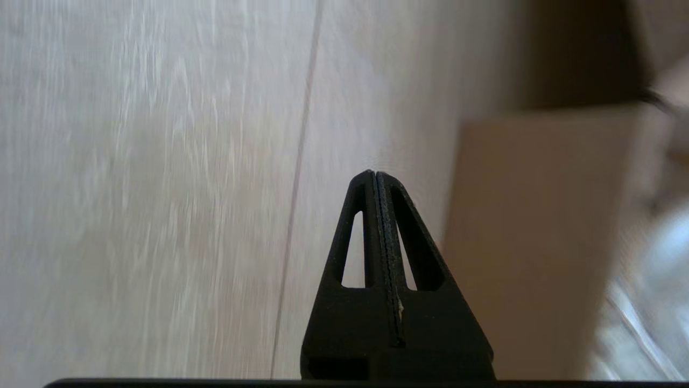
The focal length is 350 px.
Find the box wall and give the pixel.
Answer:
(539, 243)

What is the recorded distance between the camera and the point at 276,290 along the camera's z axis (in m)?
0.271

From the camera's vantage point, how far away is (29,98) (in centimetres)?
18.2
